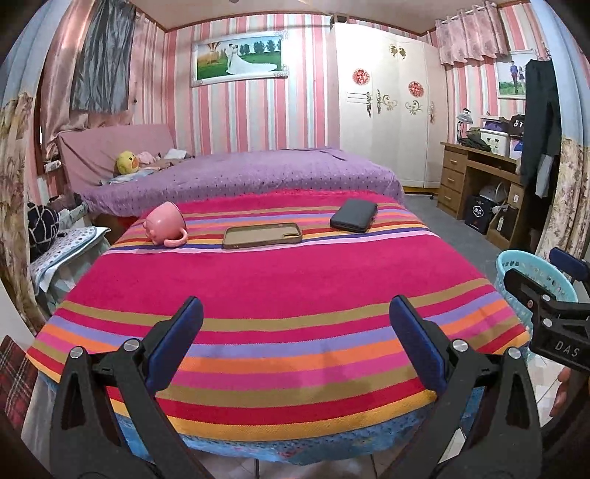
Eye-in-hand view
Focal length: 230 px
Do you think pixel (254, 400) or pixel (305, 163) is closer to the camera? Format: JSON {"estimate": "pixel (254, 400)"}
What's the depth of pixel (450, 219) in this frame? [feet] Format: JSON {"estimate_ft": 6.1}
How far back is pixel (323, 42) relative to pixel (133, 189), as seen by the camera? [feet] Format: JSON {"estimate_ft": 3.8}
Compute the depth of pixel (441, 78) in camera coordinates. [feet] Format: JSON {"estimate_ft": 6.6}
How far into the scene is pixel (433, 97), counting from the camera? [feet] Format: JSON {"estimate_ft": 7.0}
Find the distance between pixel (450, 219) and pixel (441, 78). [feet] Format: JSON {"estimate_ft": 6.6}
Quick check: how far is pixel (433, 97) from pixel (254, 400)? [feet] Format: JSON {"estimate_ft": 10.9}
